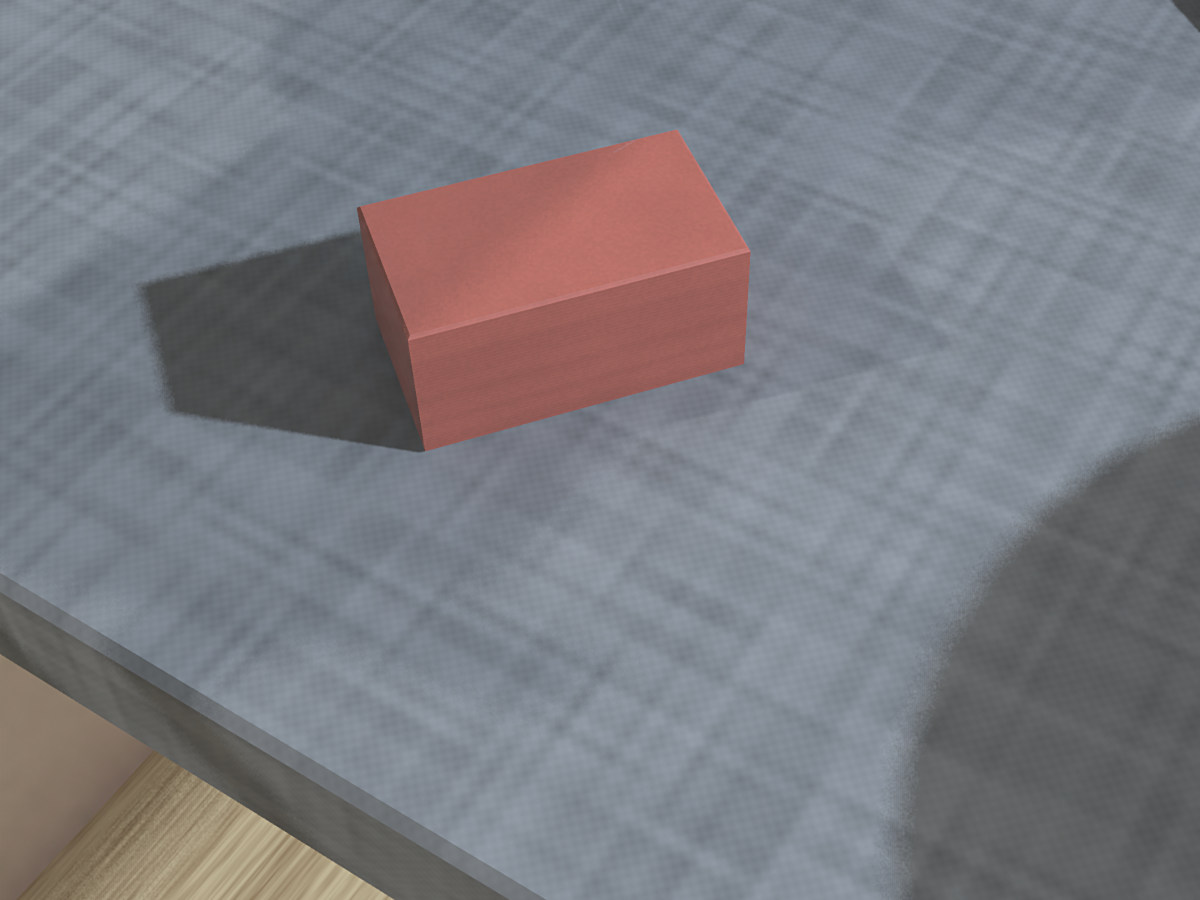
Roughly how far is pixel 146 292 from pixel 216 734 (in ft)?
0.31

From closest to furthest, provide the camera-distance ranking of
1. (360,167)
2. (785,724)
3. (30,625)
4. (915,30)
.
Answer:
(785,724) < (30,625) < (360,167) < (915,30)

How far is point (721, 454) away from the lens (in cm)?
28.4

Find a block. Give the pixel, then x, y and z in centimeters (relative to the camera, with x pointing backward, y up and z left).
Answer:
(555,286), at (-27.2, 2.6, 0.7)

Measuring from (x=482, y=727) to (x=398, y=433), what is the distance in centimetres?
6.0

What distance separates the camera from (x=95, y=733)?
1.26 m

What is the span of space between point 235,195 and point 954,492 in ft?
0.49

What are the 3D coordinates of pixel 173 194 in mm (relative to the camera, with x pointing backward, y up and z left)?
(-331, 49, 83)

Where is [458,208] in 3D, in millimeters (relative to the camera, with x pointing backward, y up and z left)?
(-284, 40, 24)

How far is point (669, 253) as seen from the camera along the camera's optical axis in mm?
276

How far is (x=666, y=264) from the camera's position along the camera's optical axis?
0.27m

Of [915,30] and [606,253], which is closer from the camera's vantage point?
[606,253]

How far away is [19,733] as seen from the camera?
1.18 meters

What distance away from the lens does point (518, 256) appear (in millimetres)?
276

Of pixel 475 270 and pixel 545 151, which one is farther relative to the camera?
pixel 545 151

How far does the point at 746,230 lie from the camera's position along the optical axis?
0.32m

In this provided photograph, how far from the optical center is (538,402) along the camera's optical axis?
0.938ft

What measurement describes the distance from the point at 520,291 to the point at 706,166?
0.08 m
